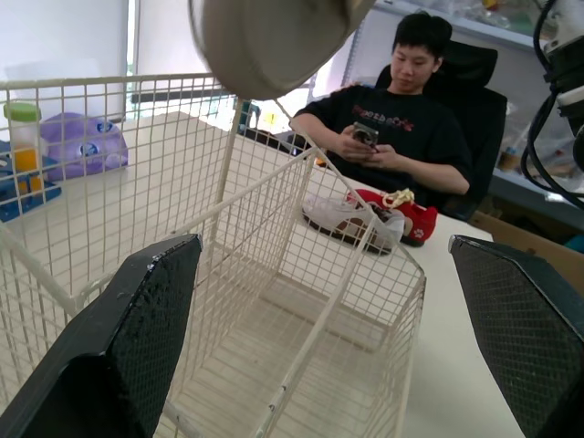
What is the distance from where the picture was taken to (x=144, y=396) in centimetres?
6.6

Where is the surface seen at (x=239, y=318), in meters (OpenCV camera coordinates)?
(-0.053, 0.102, 0.370)

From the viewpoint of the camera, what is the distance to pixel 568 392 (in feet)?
0.197

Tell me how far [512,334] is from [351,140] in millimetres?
1027

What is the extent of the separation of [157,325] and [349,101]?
1341 millimetres

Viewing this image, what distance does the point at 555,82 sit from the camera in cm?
33.3

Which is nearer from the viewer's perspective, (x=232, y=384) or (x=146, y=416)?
(x=146, y=416)

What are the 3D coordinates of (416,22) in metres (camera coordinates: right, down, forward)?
(0.402, -0.633, 1.145)

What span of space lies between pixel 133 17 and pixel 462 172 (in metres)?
1.053

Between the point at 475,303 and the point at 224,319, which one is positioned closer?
the point at 475,303

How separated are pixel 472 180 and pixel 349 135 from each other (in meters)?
0.446

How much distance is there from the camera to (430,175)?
43.75 inches

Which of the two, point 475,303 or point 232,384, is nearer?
point 475,303

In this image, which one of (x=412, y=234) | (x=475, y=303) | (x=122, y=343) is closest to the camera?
(x=122, y=343)

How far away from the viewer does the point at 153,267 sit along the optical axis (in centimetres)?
7.1

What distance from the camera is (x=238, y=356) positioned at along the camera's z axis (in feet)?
1.091

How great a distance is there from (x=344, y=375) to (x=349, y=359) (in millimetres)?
23

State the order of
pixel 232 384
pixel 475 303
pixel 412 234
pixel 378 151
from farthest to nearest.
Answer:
pixel 378 151 > pixel 412 234 > pixel 232 384 > pixel 475 303

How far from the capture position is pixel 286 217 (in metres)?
0.385

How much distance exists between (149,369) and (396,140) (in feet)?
4.082

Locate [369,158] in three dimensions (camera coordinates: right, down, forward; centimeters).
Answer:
(23.1, -18.2, 107.5)

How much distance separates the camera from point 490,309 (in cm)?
8.0

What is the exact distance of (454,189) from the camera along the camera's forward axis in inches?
44.78
